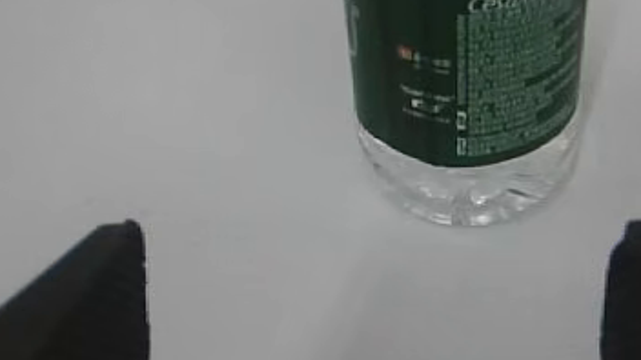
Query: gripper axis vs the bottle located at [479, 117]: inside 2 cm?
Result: No
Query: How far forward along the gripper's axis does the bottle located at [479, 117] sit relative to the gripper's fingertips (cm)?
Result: 8.8
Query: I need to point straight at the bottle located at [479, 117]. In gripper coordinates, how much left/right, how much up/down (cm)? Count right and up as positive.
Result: (2.8, -2.3)
